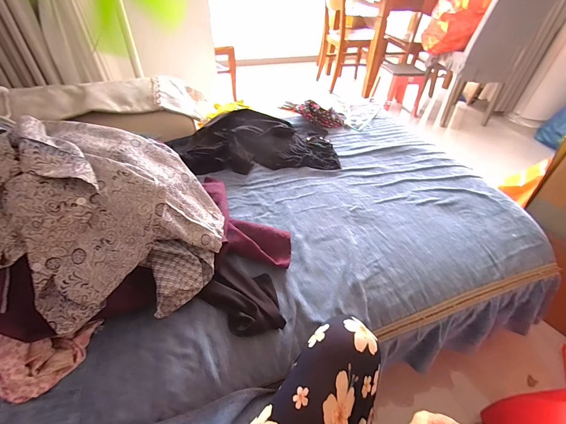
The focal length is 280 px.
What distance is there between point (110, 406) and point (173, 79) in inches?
38.81

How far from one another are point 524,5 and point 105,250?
105.22 inches

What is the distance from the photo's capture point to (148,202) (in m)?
0.444

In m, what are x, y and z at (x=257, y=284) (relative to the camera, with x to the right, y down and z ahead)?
(-0.049, 0.141, 0.547)

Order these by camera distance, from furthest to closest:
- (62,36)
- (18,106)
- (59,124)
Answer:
(62,36)
(18,106)
(59,124)

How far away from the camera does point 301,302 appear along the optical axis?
0.531m

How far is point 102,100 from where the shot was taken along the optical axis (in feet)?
2.876

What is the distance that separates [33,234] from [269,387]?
0.412 m

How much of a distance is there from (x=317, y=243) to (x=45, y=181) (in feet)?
1.620

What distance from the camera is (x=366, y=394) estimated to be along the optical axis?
383 millimetres

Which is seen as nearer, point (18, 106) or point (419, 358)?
point (419, 358)

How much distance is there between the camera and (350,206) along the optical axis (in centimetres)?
74.6

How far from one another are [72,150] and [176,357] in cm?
36.9

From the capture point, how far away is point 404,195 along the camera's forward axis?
0.789 meters

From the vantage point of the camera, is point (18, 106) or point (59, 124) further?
point (18, 106)

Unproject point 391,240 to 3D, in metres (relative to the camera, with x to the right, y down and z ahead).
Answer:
(0.252, 0.067, 0.658)

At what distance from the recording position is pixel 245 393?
450mm

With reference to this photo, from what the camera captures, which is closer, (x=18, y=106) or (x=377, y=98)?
(x=18, y=106)

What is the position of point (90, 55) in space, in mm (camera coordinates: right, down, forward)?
(-821, -669, 1207)

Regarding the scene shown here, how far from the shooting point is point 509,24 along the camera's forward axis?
1.851m

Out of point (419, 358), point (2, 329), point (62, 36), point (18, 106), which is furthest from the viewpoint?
point (62, 36)

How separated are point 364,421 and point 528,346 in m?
1.046

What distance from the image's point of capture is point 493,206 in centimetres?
76.5
